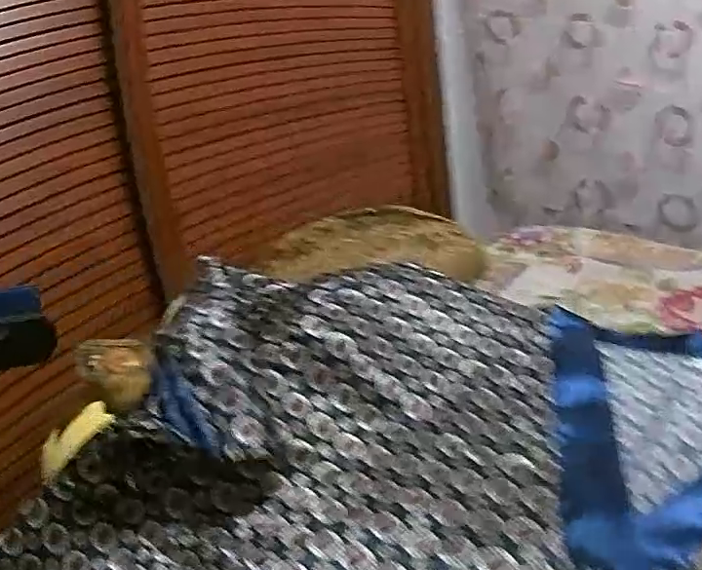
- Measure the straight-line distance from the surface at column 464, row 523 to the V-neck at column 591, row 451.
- 0.083 m
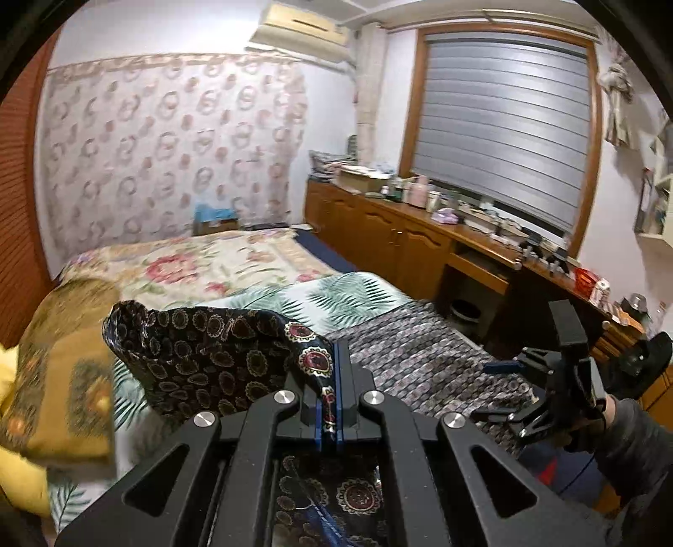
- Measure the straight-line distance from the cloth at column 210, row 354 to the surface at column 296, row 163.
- 2.257 m
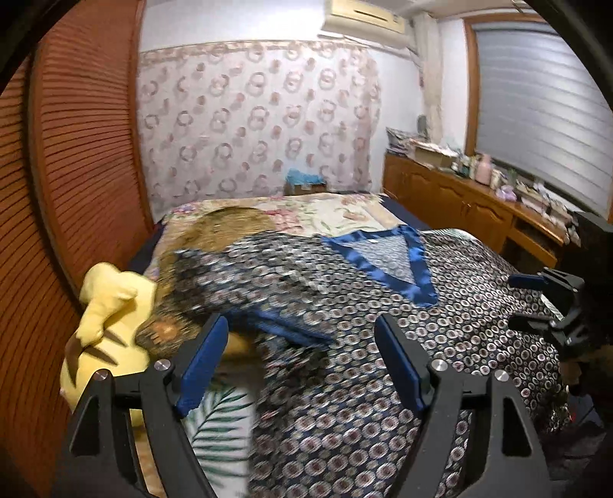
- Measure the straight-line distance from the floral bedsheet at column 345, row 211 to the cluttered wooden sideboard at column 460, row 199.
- 0.892 m
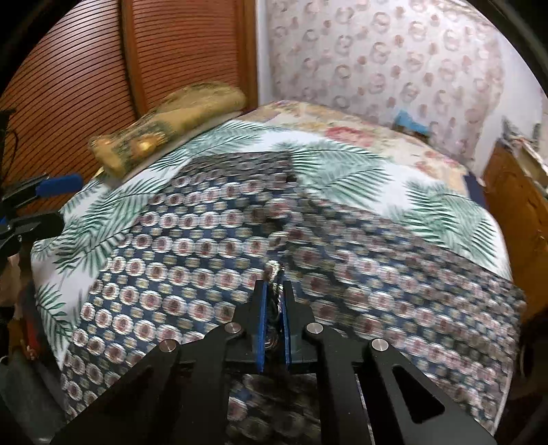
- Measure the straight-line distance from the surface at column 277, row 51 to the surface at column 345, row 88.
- 0.729 m
